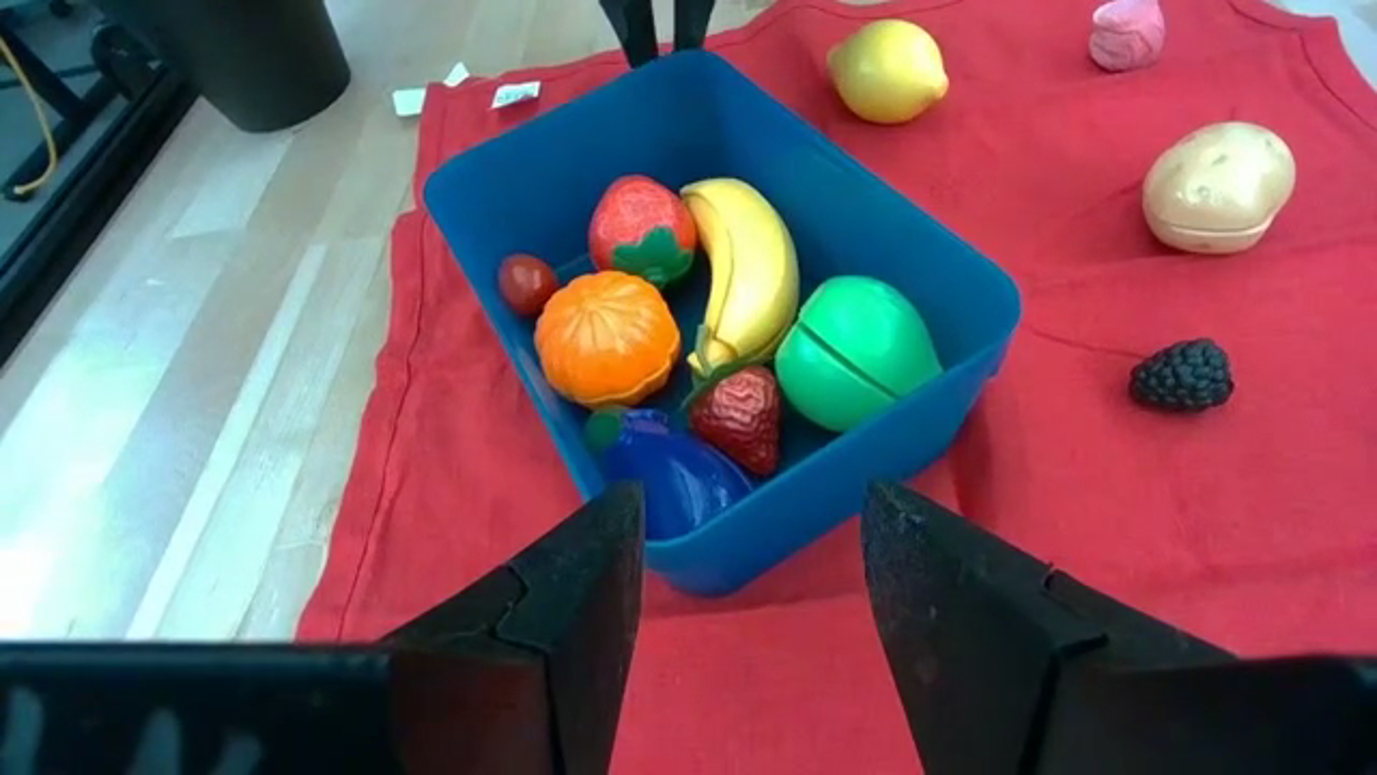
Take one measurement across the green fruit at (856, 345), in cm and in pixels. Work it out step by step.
Physical size: about 4.8 cm
Endpoints: (782, 391), (916, 309)
Size in the image = sqrt((916 - 782)^2 + (391 - 309)^2) = 157 px
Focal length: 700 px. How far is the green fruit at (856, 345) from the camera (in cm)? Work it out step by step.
Distance = focal length * physical size / size in the image = 700 * 4.8 / 157 = 21.4 cm
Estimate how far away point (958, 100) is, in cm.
33.2
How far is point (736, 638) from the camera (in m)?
0.209
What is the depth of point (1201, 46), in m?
0.323
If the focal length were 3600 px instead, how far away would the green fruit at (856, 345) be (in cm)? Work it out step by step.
Distance = focal length * physical size / size in the image = 3600 * 4.8 / 157 = 110.1 cm
